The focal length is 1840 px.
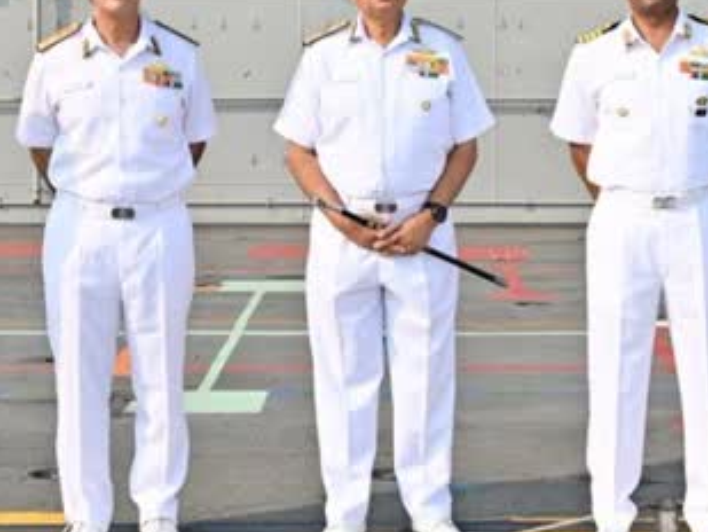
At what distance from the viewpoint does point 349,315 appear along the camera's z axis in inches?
248

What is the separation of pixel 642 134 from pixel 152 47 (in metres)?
1.70

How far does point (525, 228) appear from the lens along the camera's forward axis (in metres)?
20.6

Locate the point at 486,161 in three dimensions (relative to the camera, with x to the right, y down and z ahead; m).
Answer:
(1.52, -1.19, 21.00)

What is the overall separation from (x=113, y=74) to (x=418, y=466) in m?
1.69

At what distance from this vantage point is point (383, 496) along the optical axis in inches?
291

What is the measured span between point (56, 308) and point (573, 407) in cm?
393

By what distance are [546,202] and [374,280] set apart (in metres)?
14.9

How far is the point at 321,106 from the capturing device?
20.7 ft

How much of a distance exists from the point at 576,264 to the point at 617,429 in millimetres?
10728

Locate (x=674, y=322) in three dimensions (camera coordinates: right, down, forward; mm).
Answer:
(1071, 187, 6138)

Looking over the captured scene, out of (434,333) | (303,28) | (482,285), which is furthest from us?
(303,28)

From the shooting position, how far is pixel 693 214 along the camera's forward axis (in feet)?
19.9

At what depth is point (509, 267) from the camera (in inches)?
653

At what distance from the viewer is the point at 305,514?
7080 mm

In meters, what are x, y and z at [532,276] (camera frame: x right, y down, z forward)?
(1.54, 0.09, 15.81)

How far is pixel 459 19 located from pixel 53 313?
1506cm

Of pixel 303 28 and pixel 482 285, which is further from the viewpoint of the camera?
pixel 303 28

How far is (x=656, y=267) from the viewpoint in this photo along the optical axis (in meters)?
6.08

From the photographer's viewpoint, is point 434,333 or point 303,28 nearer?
point 434,333

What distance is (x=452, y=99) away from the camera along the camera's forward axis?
249 inches

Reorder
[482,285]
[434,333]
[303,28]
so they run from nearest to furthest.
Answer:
[434,333] → [482,285] → [303,28]
